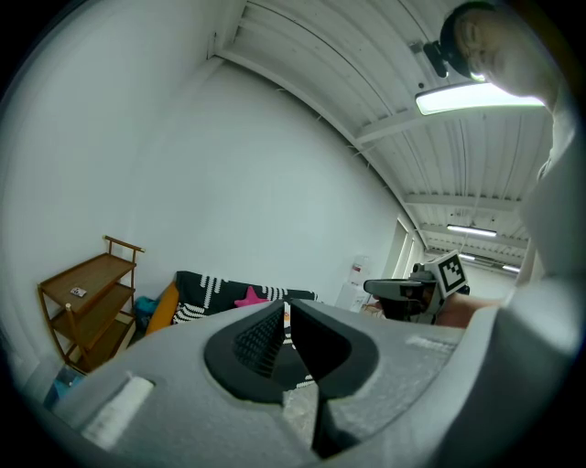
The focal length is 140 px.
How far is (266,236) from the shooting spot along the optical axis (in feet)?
4.51

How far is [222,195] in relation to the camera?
1.13 metres

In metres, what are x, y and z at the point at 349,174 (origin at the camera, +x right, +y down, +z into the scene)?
(0.856, -0.864, 1.886)

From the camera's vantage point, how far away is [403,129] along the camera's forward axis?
1.11 m

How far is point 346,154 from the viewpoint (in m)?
1.84

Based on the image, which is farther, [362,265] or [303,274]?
[362,265]

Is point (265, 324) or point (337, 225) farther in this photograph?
point (337, 225)

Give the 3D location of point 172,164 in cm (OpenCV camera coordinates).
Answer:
(-100.1, -57.2, 87.7)

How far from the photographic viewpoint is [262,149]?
125.6 cm

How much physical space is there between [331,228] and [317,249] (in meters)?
0.35

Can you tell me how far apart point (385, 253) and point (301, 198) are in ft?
7.85

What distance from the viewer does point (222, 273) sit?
119.4 centimetres

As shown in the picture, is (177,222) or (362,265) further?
(362,265)

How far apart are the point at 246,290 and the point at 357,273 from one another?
163.3 cm

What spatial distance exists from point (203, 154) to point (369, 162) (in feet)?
7.96

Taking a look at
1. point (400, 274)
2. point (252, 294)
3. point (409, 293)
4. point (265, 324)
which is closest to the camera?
point (265, 324)

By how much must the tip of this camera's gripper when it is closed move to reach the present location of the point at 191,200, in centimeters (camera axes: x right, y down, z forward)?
(-85.3, -31.9, 89.7)

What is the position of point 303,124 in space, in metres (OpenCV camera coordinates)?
(0.144, -1.324, 1.450)

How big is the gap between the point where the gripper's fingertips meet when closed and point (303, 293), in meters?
1.68

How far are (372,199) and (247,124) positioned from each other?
87.38 inches

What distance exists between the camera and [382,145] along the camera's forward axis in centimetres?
174.1

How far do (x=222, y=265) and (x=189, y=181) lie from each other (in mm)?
800

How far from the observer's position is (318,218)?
1669 millimetres

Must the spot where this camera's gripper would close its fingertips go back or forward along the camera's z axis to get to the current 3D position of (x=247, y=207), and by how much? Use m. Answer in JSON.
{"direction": "forward", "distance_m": 1.145}

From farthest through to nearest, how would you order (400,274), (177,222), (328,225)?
(400,274)
(328,225)
(177,222)

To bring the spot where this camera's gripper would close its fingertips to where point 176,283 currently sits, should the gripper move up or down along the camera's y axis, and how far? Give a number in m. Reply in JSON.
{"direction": "down", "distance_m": 0.386}

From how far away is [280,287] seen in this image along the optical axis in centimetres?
150.8
